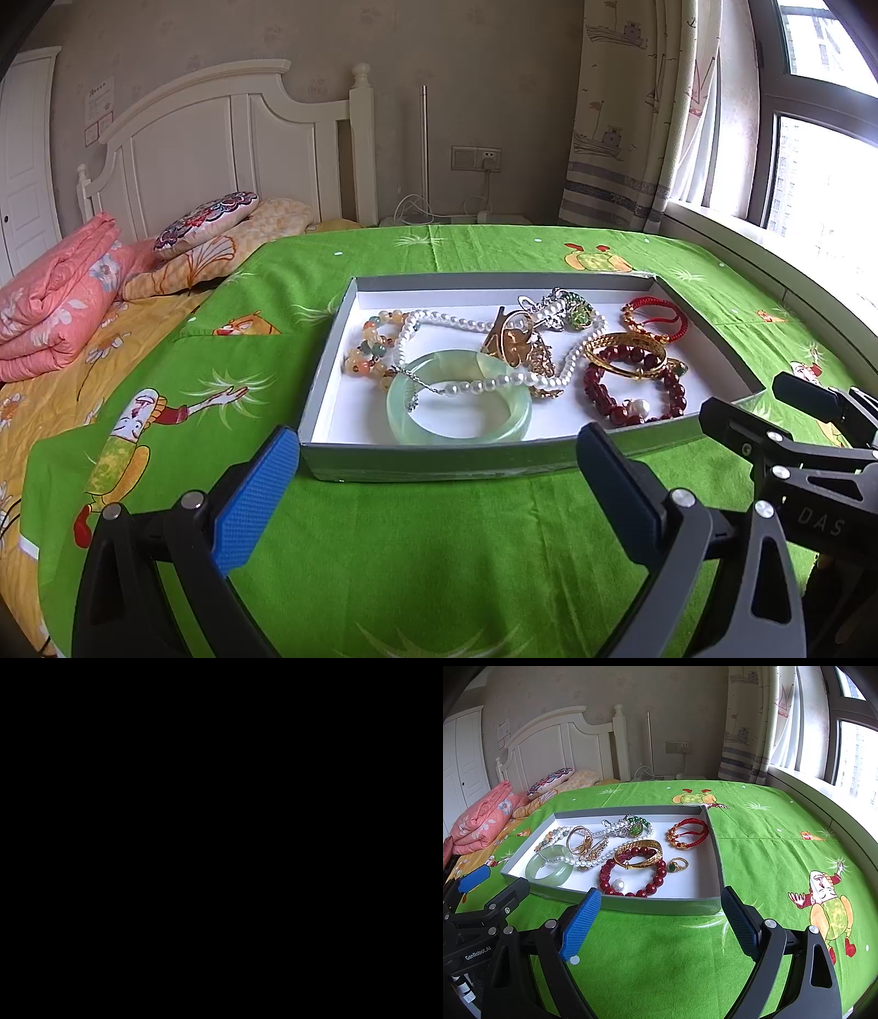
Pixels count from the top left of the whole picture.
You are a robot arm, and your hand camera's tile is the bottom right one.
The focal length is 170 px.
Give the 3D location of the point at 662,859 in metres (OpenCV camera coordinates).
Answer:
(0.001, 0.017, 0.210)

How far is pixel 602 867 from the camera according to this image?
186 mm

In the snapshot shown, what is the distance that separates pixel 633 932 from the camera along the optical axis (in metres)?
0.137

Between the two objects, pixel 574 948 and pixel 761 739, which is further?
pixel 761 739

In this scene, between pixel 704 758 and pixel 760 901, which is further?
pixel 704 758

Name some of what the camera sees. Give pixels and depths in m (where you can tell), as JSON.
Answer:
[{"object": "tray", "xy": [715, 856], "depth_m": 0.177}, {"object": "red bead bracelet", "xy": [633, 875]}]

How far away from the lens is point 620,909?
14.7 centimetres

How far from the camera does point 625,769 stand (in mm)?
1074

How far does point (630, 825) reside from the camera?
25.4 cm

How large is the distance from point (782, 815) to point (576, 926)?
398 millimetres

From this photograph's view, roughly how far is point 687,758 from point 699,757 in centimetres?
8.0

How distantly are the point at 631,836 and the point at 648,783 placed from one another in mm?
282

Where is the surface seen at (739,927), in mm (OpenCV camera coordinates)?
(42, 44, 76)

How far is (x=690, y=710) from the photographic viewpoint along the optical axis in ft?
2.707

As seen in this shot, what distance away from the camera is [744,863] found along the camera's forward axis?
0.197 m

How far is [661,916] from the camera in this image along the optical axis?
0.150 m

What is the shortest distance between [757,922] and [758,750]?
693 millimetres

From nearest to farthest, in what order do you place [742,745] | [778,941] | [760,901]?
[778,941] → [760,901] → [742,745]
